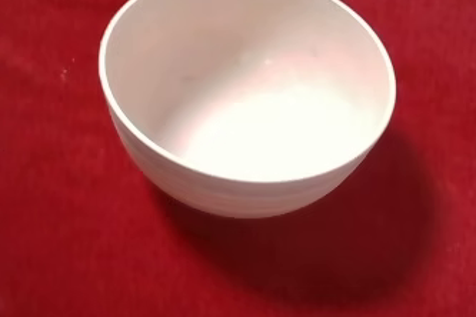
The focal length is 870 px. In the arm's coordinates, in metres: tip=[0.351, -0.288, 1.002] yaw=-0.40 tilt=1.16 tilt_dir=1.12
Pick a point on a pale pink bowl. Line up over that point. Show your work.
Pale pink bowl: at (248, 90)
Where the gripper would land: below the image
Offset right in the image ≈ 0.023 m
Offset up in the image ≈ 0.280 m
Image right, in the arm's axes = (cos(yaw), sin(yaw)) = (cos(-0.40), sin(-0.40)) = (0.921, -0.389)
Image up, in the arm's axes = (-sin(yaw), cos(yaw)) = (0.389, 0.921)
Move = offset right × image right + offset up × image up = 0.023 × (0.921, -0.389) + 0.280 × (0.389, 0.921) = (0.130, 0.249) m
Target = tip + move = (0.351, -0.288) + (0.130, 0.249) = (0.481, -0.039) m
Distance to move = √(0.130² + 0.249²) = 0.281 m
Lined up before the move (within 0.02 m)? 0.281 ≥ 0.02, so no
